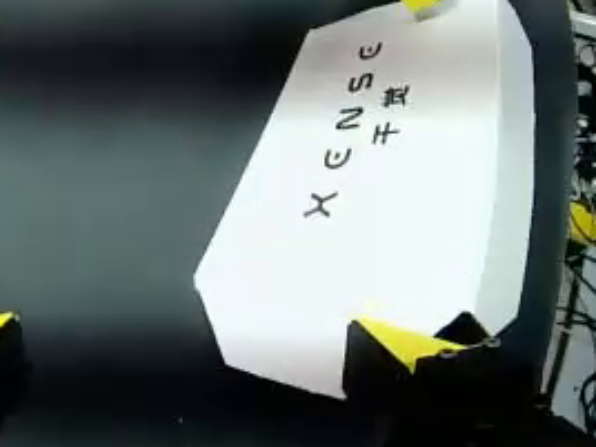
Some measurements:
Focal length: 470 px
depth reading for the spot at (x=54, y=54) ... 0.395 m
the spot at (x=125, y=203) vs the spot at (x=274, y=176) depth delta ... 0.057 m
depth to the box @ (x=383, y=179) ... 0.202 m
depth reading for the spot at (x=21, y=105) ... 0.367 m
